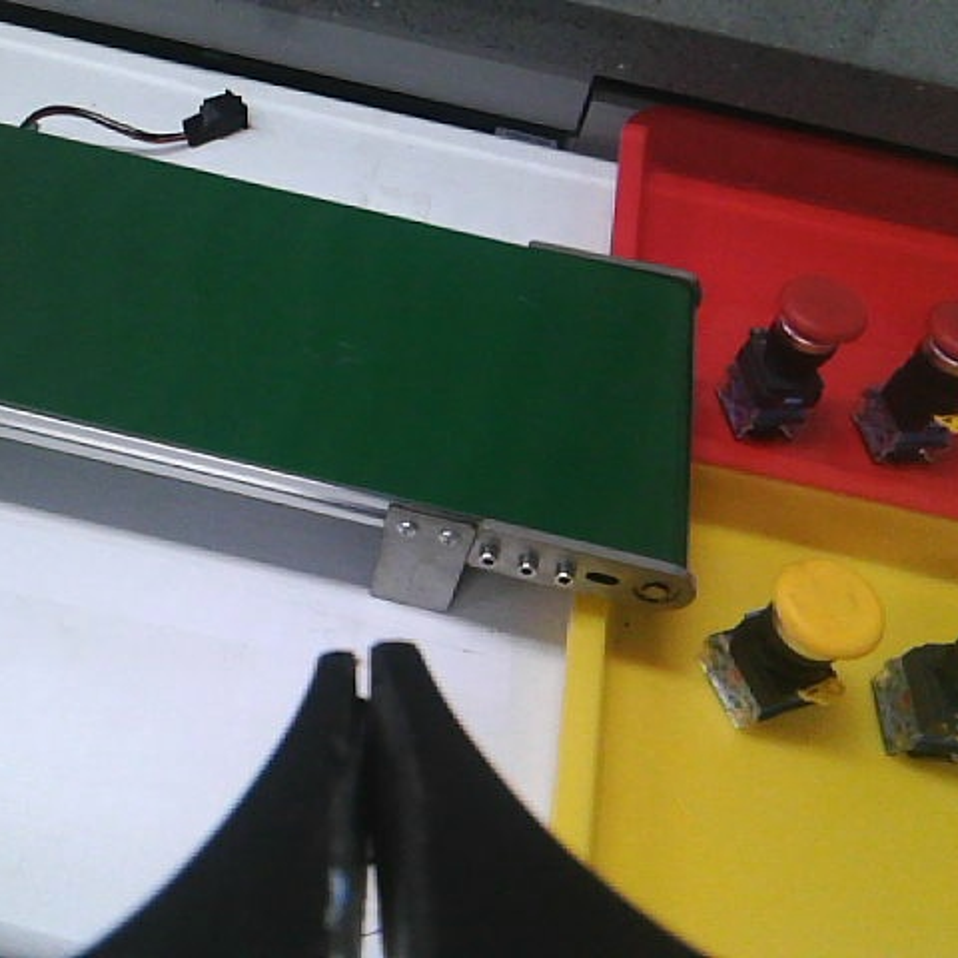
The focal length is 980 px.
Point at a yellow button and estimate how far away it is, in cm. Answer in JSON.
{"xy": [831, 617], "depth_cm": 33.5}
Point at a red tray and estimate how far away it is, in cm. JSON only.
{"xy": [741, 204], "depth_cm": 57.7}
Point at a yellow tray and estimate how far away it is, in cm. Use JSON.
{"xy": [773, 839], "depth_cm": 36.4}
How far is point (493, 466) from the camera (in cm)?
36.8
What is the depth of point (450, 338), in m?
0.403
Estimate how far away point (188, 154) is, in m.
0.559
